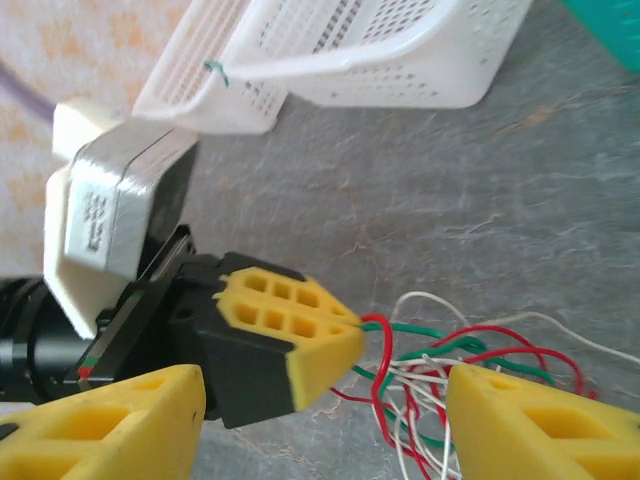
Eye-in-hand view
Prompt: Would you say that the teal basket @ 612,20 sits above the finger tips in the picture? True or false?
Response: True.

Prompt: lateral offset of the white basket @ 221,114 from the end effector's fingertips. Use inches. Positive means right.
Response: -4.4

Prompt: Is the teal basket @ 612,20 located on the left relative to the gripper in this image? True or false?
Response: False.

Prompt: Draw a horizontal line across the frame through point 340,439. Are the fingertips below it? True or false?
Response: False.

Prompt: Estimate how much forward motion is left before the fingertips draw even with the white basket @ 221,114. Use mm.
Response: 374

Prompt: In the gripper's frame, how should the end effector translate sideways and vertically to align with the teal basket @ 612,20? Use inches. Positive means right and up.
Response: (5.2, 3.3)

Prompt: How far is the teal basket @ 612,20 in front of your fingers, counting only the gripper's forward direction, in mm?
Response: 136

